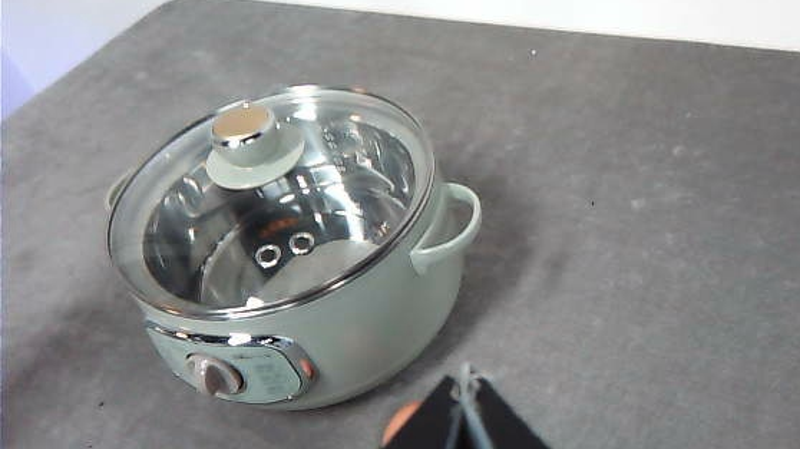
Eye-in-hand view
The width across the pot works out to 23.8 cm.
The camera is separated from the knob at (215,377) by 42.3 cm.
